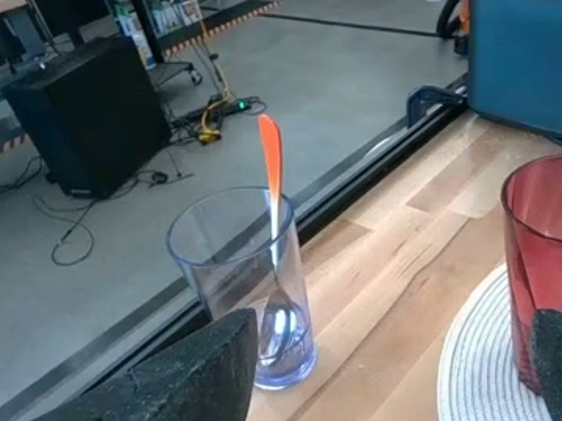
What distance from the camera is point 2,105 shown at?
3260mm

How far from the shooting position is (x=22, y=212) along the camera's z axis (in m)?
2.605

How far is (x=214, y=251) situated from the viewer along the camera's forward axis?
37.6 cm

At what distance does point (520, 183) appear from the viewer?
0.293 m

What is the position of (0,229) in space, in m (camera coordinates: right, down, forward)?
(-1.280, 0.096, 2.517)

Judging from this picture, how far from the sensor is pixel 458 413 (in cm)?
33.8

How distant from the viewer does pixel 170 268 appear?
1.979m

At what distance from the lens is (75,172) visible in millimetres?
2459

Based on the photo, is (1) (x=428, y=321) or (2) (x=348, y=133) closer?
(1) (x=428, y=321)

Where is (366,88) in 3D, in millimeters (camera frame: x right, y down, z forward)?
(507, -718, 2980)

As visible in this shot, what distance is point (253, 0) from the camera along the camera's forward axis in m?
4.890

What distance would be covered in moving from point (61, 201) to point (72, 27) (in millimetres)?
1381

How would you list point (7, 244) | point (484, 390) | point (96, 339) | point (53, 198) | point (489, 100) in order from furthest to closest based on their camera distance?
point (53, 198) > point (7, 244) > point (96, 339) > point (489, 100) > point (484, 390)

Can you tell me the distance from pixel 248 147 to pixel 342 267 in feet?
7.171

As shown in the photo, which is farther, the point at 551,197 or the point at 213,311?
the point at 213,311

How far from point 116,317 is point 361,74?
82.77 inches

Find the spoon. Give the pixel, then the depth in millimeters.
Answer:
(272, 153), 342 millimeters

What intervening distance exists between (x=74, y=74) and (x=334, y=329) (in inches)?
85.54

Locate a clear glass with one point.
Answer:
(241, 287)
